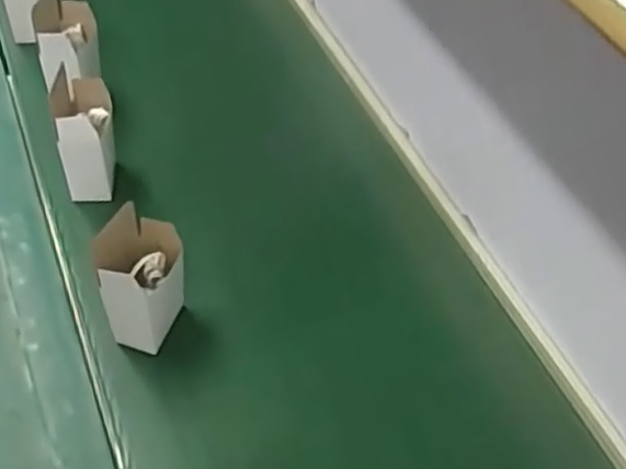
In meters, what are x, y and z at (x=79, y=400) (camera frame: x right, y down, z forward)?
(-0.206, 0.147, 0.644)

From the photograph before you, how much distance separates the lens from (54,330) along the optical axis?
2.310 ft

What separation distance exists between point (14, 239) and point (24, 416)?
0.211 m

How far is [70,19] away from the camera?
2.791 ft

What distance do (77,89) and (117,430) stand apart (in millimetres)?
356

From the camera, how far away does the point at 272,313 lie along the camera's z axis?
771 millimetres

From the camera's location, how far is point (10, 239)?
775 millimetres

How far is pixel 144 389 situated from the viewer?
26.71 inches

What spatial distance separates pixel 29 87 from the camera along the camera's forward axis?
39.12 inches

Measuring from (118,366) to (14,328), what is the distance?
11.0 centimetres

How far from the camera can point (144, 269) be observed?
24.95 inches

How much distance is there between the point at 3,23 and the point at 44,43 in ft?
0.633

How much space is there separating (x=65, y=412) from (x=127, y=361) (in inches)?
3.01

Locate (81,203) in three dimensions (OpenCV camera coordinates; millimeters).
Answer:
(-252, -34, 802)

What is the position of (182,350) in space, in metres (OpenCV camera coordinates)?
(-0.126, 0.112, 0.709)

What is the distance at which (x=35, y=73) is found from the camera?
0.990m

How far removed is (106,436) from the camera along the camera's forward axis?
626mm
